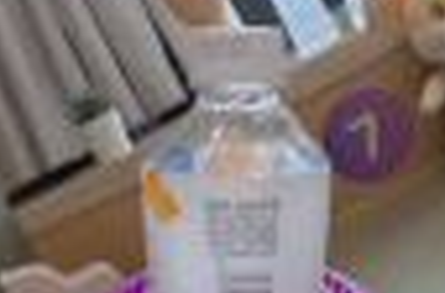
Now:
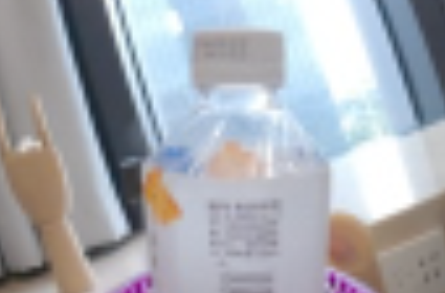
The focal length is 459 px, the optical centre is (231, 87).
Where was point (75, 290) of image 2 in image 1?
hidden
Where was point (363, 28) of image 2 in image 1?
out of view
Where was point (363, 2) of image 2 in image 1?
out of view
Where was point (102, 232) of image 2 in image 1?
hidden
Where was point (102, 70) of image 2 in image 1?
out of view
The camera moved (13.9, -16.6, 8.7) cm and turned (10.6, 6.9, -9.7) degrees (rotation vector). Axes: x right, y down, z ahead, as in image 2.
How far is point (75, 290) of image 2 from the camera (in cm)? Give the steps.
In image 1: hidden, so can't triangulate
Estimated depth ≈ 54.1 cm
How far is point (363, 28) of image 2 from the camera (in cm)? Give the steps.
In image 1: out of view, so can't triangulate
Estimated depth ≈ 118.0 cm
